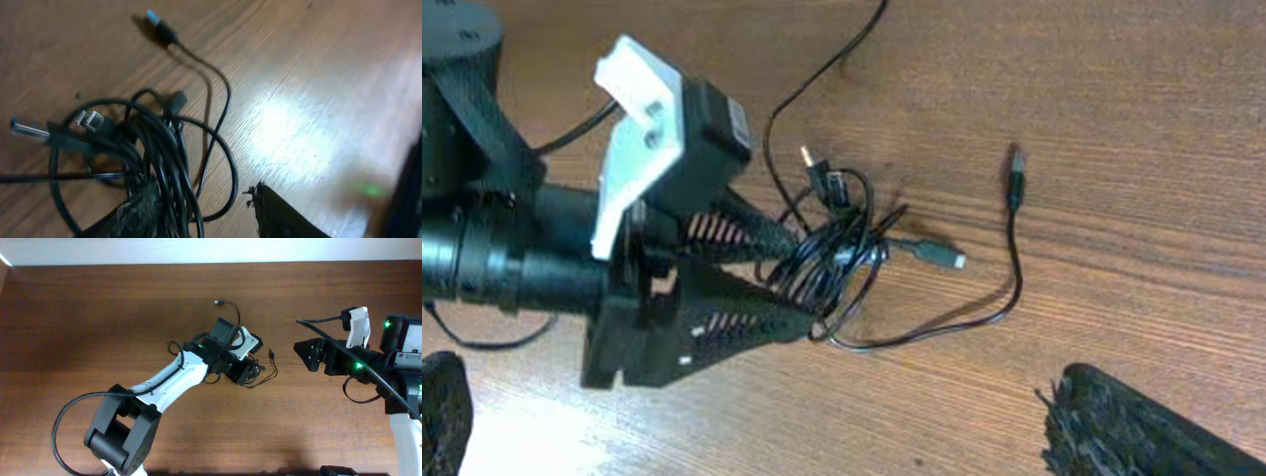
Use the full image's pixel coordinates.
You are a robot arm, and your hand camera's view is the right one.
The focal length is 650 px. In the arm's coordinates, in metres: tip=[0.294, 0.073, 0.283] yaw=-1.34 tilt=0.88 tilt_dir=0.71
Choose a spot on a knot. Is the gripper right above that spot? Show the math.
Knot: at (837, 254)
Going straight down, the gripper lands at: (1040, 378)
Offset right in the image ≈ -0.101 m
Offset up in the image ≈ 0.069 m
Image right, in the arm's axes = (cos(yaw), sin(yaw)) = (cos(-1.34), sin(-1.34)) = (0.229, -0.973)
Image up, in the arm's axes = (-sin(yaw), cos(yaw)) = (0.973, 0.229)
Move = offset right × image right + offset up × image up = -0.101 × (0.229, -0.973) + 0.069 × (0.973, 0.229) = (0.044, 0.114) m
Goal = tip + move = (0.294, 0.073) + (0.044, 0.114) = (0.338, 0.187) m
Distance to move = √(0.044² + 0.114²) = 0.122 m
Lined up (within 0.02 m)? 0.122 ≥ 0.02, so no
